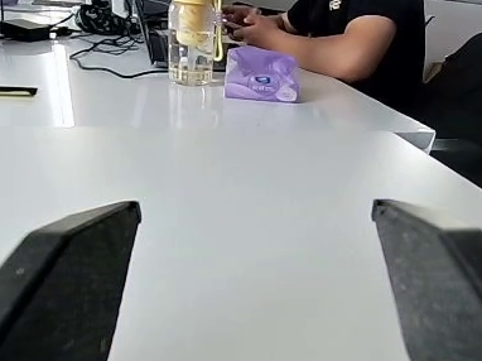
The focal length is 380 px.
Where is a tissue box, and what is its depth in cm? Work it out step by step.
Pixel: (260, 75)
Endpoints: (227, 71), (294, 76)
Size in the image = sqrt((294 - 227)**2 + (76 - 71)**2) = 67 px
Actual size ~ 10.7 cm
Distance from the camera = focal length * actual size / size in the image = 380 * 10.7 / 67 = 60.7 cm
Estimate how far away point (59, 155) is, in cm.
35.6
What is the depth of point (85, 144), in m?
0.39
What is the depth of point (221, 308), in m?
0.21
